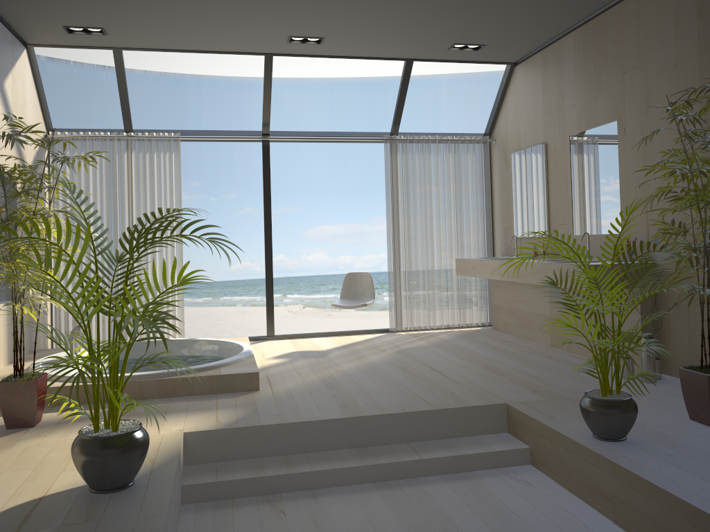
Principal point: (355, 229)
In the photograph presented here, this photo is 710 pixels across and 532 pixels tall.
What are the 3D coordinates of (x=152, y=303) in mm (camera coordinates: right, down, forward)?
(-785, 290, 2384)

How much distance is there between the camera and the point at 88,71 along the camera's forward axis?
14923 millimetres

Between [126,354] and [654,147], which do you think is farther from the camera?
[654,147]

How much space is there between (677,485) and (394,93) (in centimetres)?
1524

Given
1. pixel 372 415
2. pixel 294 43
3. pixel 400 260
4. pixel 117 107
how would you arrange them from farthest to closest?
pixel 117 107 → pixel 400 260 → pixel 294 43 → pixel 372 415

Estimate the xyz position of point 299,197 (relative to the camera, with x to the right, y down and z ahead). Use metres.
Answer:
(-1.52, -0.87, 16.67)

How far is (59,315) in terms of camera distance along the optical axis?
5.75 metres

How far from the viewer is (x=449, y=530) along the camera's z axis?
8.53 feet

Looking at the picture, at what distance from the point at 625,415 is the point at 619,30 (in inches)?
121

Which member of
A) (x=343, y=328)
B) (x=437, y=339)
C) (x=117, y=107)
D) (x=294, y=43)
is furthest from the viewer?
(x=343, y=328)

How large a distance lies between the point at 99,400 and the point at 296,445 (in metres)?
1.21

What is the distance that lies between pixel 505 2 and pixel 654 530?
12.0ft

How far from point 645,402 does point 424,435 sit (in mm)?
1287

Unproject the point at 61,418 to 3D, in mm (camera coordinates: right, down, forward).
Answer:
(-1706, 1098, 3565)

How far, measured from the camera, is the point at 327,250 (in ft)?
54.8

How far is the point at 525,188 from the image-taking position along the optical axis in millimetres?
6042

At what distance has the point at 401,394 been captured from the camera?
3889 millimetres

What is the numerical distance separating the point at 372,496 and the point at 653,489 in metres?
1.26

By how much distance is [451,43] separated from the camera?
5.58m

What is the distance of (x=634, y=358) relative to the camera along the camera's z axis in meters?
4.34

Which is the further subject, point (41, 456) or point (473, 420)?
point (473, 420)

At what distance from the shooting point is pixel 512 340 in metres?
5.84
